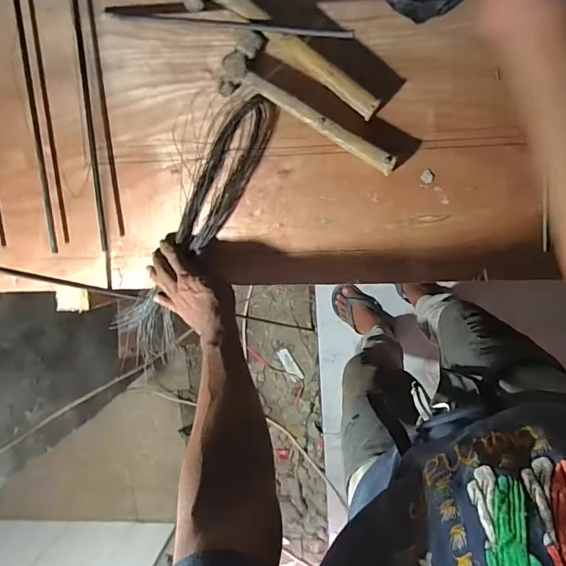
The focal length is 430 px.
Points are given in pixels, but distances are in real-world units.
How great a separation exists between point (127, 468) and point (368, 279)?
4.466 ft

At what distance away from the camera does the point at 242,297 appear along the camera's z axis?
146.0 cm

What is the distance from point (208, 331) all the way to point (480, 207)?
414 millimetres

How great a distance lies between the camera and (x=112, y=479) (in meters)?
1.589

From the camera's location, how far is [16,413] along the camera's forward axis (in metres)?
0.839

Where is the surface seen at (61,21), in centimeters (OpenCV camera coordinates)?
(-33.3, -39.9, 67.9)

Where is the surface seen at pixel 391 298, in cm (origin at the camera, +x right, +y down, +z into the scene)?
(36.1, 4.9, 136.9)

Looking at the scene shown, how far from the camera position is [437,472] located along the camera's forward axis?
12.54 inches

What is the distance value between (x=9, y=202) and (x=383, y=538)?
721mm

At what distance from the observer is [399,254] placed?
2.061 feet

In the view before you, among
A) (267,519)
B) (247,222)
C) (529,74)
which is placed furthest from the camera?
(247,222)

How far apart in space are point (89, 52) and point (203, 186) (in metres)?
0.267

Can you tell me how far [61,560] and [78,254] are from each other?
1308 millimetres

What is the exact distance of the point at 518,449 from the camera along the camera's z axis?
0.962 ft

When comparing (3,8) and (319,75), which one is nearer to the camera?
(319,75)

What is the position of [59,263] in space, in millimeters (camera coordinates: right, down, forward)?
(-348, -32, 704)

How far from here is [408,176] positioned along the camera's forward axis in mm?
605

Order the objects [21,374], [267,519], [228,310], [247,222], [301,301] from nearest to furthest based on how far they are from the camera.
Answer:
[267,519] < [228,310] < [247,222] < [21,374] < [301,301]

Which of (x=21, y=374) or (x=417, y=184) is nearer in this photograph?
(x=417, y=184)

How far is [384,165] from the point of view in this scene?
58.2 cm

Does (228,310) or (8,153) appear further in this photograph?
(8,153)

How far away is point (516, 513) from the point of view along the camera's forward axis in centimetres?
23.8

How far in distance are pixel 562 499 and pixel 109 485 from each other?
5.480 ft
